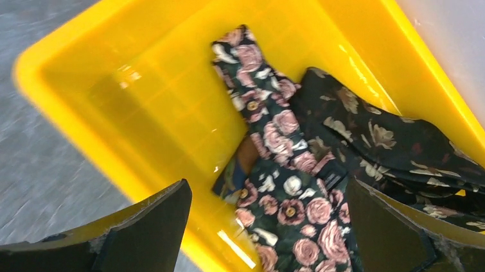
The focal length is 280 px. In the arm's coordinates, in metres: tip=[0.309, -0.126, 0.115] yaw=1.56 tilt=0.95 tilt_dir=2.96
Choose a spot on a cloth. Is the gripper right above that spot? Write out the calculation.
Cloth: pixel (291, 214)
Spot straight below the gripper: (246, 179)
Gap right in the image ≈ 0.037 m
Gap up in the image ≈ -0.030 m
Image right, in the arm's axes = (cos(yaw), sin(yaw)) = (cos(1.56), sin(1.56)) = (0.011, 1.000)
Image up, in the arm's axes = (-sin(yaw), cos(yaw)) = (-1.000, 0.011)
Move = gap right · image right + gap up · image up = 0.037 · (0.011, 1.000) + (-0.030) · (-1.000, 0.011) = (0.030, 0.037) m
Target = tip + move = (0.309, -0.126) + (0.030, 0.037) = (0.339, -0.089) m
Distance to move = √(0.030² + 0.037²) = 0.048 m
Lined up (within 0.02 m)? 0.048 ≥ 0.02, so no
